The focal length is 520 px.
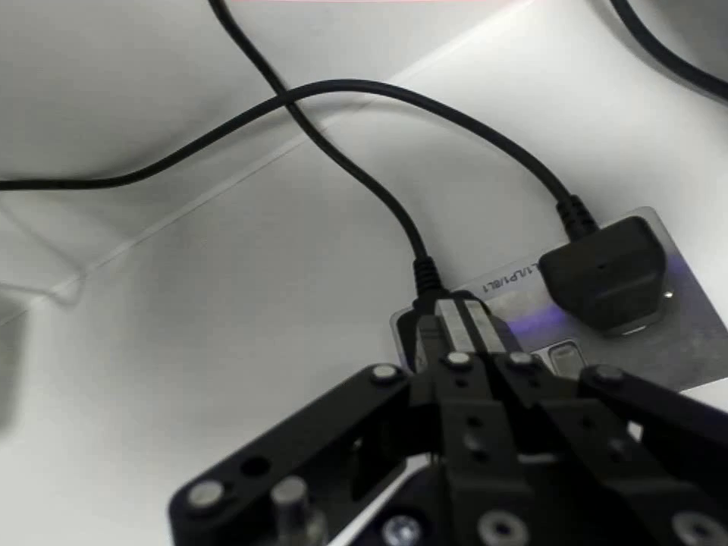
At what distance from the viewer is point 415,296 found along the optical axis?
0.301m

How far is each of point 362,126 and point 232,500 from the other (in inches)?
12.28

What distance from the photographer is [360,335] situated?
310 millimetres

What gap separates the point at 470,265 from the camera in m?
0.289

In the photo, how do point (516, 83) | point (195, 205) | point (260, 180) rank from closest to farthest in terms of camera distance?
1. point (516, 83)
2. point (260, 180)
3. point (195, 205)

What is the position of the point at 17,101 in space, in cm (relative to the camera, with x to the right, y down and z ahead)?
(-21.0, -10.4, 31.2)

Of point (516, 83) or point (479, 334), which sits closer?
point (479, 334)

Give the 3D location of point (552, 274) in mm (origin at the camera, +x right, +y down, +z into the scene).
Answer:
(86, 1, 239)

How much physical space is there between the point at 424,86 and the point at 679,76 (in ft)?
0.477

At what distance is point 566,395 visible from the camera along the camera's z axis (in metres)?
0.116

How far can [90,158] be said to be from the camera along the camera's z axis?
0.362 m

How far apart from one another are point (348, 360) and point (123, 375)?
0.207 m

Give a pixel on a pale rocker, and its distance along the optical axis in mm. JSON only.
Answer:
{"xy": [567, 359], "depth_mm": 248}

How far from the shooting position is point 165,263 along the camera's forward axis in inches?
16.74

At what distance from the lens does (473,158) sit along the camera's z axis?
309 millimetres

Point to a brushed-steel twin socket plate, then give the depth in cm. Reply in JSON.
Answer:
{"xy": [701, 349], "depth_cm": 22.4}

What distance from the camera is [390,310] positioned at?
30.6cm

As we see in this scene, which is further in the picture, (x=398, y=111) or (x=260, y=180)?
(x=260, y=180)

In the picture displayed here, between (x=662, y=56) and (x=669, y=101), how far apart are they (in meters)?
0.023
